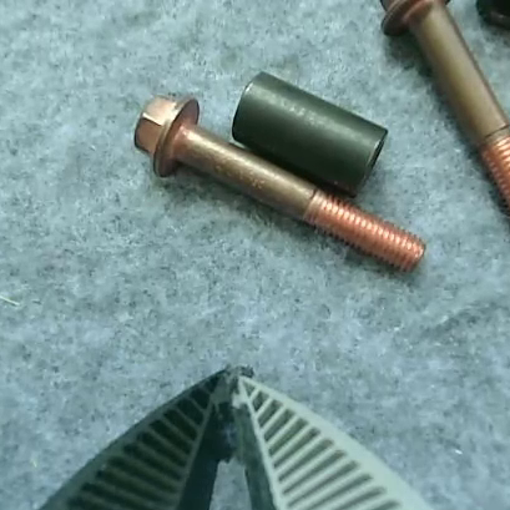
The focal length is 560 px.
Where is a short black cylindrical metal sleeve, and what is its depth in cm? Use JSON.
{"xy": [296, 130], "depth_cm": 13.2}
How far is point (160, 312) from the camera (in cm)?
14.3
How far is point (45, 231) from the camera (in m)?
0.15
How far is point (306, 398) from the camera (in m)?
0.14
